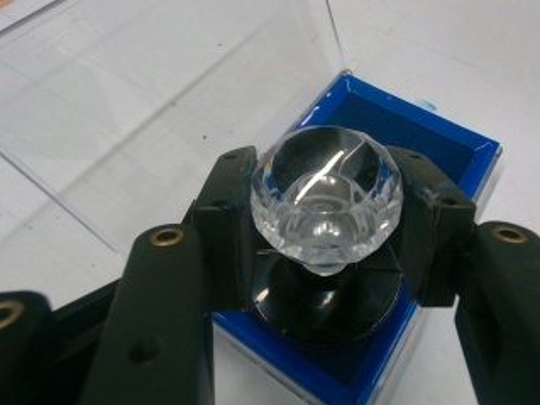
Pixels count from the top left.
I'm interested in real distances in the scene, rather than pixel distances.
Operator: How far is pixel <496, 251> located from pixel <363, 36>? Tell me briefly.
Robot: ~19.7 centimeters
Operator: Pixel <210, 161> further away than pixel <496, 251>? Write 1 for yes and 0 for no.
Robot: 1
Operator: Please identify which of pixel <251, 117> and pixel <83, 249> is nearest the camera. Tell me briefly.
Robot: pixel <83, 249>
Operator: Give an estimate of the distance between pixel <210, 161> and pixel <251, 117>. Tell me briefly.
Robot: Approximately 3.4 centimeters.
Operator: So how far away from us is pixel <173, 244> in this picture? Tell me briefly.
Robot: Close to 7.5 centimeters.
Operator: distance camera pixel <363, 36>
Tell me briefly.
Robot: Around 22.6 centimeters.
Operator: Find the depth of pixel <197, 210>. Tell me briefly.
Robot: I'd say 7.9 centimeters.
